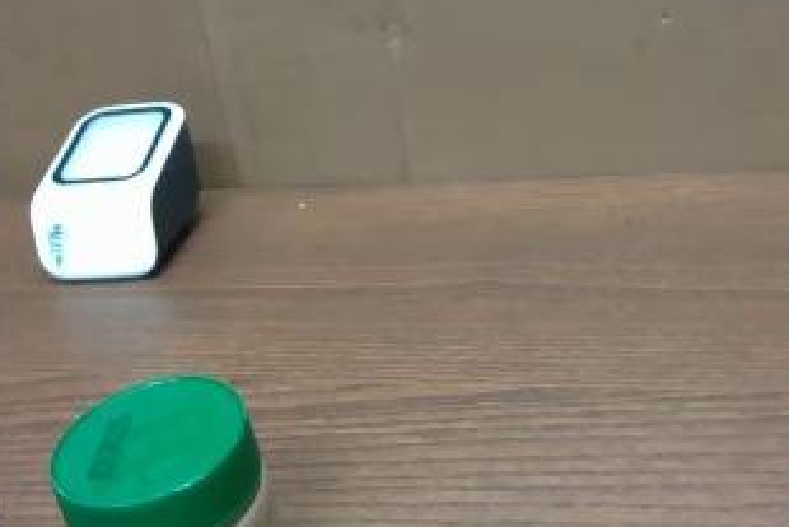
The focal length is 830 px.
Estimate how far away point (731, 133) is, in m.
0.59
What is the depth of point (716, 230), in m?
0.53
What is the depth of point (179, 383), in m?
0.30
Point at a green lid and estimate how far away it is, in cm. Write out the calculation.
Position in the image: (153, 462)
Edges: (60, 501), (253, 437)
Size in pixels = sqrt((253 - 60)^2 + (501 - 437)^2) = 203 px
Actual size ≈ 6.1 cm
Distance from the camera = focal length * actual size / size in pixels = 830 * 6.1 / 203 = 24.9 cm
